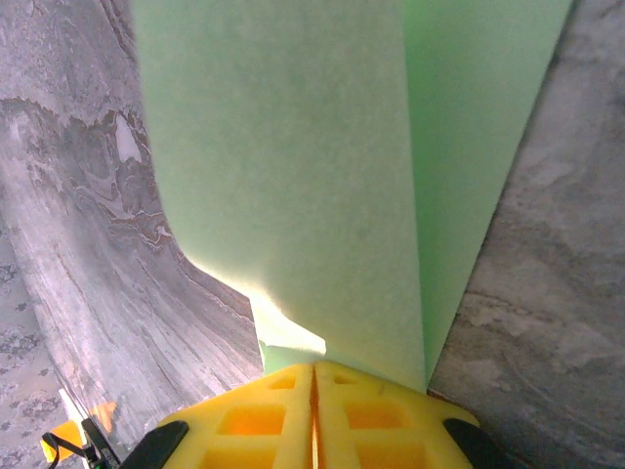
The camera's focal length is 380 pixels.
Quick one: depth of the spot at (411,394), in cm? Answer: 7.3 centimetres
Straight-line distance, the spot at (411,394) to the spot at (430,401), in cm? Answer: 0.4 centimetres
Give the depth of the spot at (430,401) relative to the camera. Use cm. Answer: 7.0 centimetres
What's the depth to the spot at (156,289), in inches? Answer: 6.4 inches
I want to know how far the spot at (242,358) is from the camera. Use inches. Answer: 4.9 inches
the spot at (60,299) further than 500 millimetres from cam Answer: nope
